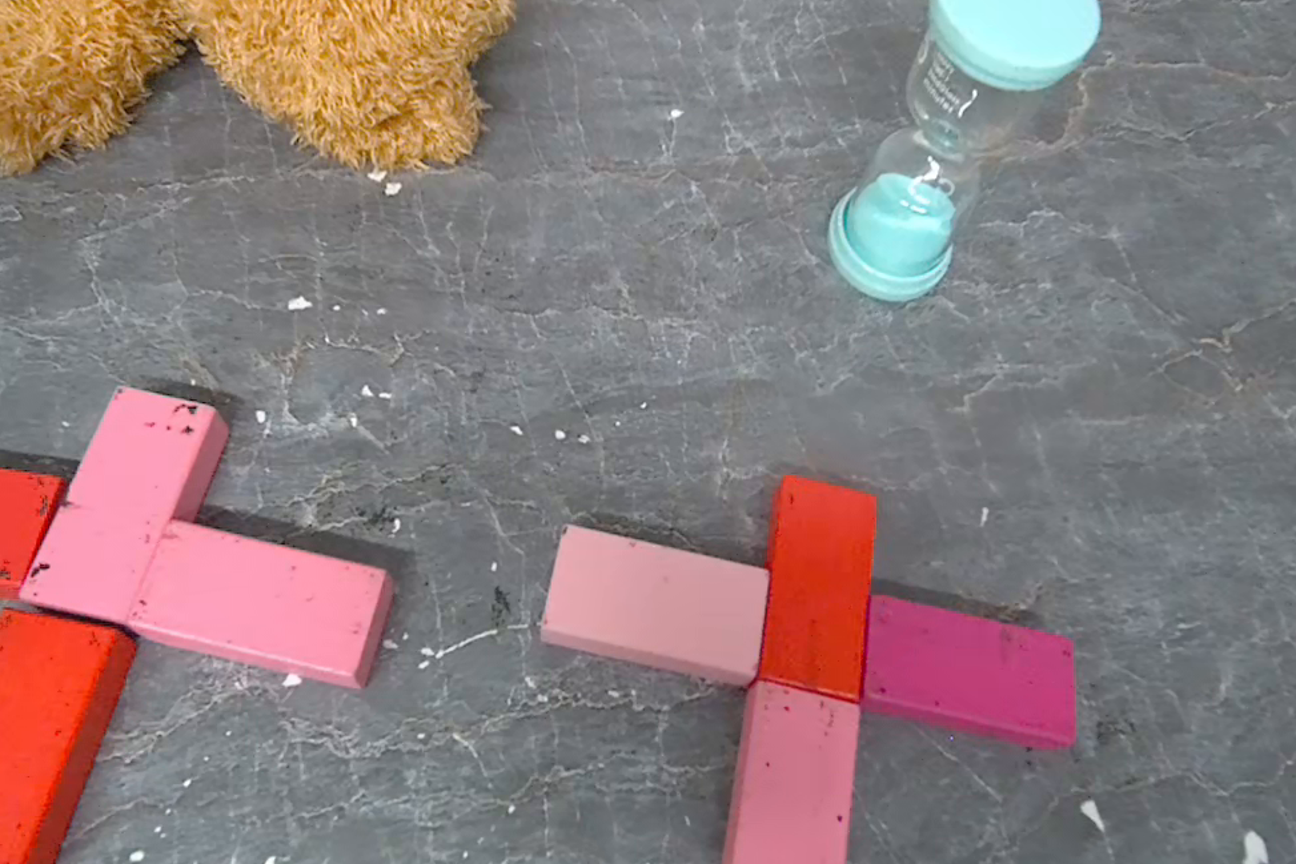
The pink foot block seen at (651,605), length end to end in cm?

6.0

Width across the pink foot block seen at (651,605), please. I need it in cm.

3.1

